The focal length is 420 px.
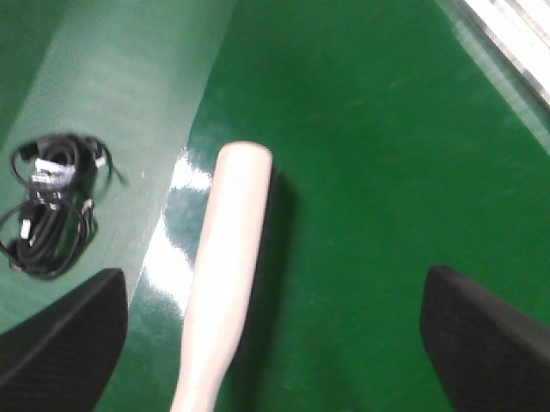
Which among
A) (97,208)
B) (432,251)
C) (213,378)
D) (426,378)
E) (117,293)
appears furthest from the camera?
(97,208)

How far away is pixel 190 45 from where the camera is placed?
0.381m

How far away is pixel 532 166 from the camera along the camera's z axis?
13.08 inches

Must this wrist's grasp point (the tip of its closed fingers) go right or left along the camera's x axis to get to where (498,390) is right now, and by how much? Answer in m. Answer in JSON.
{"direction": "right", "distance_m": 0.041}

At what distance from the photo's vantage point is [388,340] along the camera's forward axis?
0.983 feet

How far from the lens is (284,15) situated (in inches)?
15.19

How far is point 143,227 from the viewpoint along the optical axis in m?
0.334

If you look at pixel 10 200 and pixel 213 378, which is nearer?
pixel 213 378

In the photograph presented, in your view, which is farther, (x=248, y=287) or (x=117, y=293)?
(x=248, y=287)

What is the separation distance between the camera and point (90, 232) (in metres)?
0.336

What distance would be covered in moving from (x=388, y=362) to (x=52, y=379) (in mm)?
263

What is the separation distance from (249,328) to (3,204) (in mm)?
226

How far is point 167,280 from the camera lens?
32.1cm

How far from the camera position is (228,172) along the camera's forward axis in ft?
0.933

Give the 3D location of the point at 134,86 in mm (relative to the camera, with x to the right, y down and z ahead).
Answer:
(-122, -93, 370)

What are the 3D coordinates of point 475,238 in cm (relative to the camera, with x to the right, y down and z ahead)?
(14.9, 3.4, 31.8)

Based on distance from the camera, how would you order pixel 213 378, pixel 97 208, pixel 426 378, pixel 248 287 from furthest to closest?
pixel 97 208
pixel 426 378
pixel 248 287
pixel 213 378

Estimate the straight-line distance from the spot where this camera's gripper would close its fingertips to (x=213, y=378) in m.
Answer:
0.148

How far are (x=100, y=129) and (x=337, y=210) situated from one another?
209mm

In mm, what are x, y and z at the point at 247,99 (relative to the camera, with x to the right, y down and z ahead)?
(-24, -79, 362)

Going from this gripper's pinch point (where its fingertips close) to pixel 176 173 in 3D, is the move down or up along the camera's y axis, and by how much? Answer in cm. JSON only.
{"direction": "up", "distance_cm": 4.6}

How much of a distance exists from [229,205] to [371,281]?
121mm

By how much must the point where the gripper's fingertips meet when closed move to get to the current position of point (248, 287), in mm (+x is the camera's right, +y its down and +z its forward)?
(-16, 29, 143)

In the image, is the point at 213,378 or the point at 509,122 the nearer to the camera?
the point at 213,378

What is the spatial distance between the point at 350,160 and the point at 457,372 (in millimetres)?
255

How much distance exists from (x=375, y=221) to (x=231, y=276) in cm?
12.4

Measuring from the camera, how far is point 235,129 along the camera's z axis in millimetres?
354
